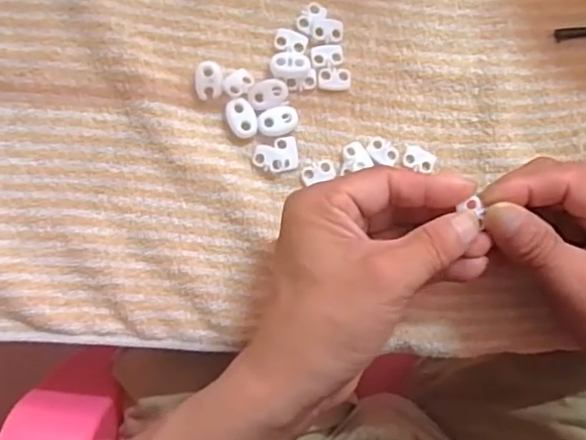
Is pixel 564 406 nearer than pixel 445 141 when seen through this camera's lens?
No

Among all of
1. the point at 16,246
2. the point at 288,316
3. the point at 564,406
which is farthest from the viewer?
the point at 564,406

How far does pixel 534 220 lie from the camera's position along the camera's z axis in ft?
0.94

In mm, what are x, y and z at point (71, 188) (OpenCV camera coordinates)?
(-118, -17, 323)

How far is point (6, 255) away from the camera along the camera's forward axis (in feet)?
1.03

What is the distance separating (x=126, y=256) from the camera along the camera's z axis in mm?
323

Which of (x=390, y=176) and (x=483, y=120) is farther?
(x=483, y=120)

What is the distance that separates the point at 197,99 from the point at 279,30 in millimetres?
60

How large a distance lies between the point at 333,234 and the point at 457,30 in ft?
0.52

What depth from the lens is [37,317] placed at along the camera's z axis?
12.34 inches

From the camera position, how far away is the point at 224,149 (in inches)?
12.98

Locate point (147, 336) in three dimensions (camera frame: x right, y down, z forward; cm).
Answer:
(-7.8, 6.2, 32.3)

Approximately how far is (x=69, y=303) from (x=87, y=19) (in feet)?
0.50

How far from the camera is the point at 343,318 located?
0.25 m

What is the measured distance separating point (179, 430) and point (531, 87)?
0.878 feet

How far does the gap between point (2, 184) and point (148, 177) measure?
0.249 ft

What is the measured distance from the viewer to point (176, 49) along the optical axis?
1.082 feet

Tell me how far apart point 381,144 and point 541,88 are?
10.3cm

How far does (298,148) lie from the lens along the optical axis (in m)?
0.33

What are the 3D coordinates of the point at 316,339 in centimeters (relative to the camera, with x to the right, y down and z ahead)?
(1.0, 4.9, 24.8)

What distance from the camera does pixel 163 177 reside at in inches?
12.78

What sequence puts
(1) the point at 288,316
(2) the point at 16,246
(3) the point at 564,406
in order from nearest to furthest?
(1) the point at 288,316 < (2) the point at 16,246 < (3) the point at 564,406

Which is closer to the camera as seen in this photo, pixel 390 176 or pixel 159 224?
pixel 390 176
